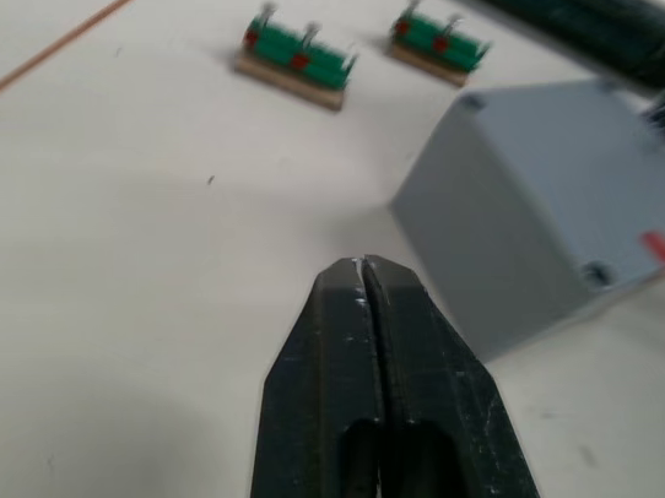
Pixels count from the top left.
**Depth check: is the surface at x=634, y=19 in front of the surface at x=441, y=337 from the camera's point of view?**
no

**Do you think the surface at x=382, y=31 or the surface at x=117, y=41 is closer to the camera?**
surface at x=117, y=41

**What's the depth of the surface at x=552, y=314 in this frame? (in centimeters) A rough figure will do. Number only.**
14

**How much distance separates the camera from the surface at x=436, y=92? (in centimeters) A rough figure will do. Number only.**
24

**Tell me the distance between the camera and the surface at x=421, y=25. (in centimeters) A rough figure will do. Number only.**
24

**Next, the distance between the surface at x=382, y=31 and the surface at x=552, y=314. (in centimeters) A rough figure will do. Number only.**
19

**Please compute the straight-line distance between the surface at x=441, y=337 and the surface at x=634, y=19. (in centimeters) A rough figure will do. Number only.**
30

